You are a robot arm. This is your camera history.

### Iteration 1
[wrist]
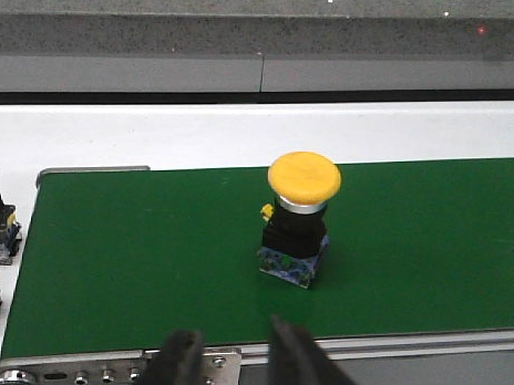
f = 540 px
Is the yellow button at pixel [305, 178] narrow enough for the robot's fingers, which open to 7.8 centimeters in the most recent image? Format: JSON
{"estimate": true}


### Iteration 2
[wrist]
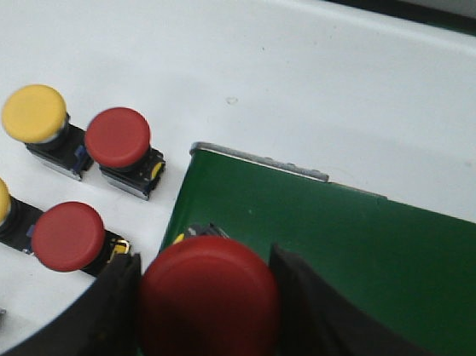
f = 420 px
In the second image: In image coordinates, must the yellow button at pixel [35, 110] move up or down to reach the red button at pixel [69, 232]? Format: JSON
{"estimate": "down"}

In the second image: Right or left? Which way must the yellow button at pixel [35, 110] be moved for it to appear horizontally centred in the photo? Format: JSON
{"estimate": "right"}

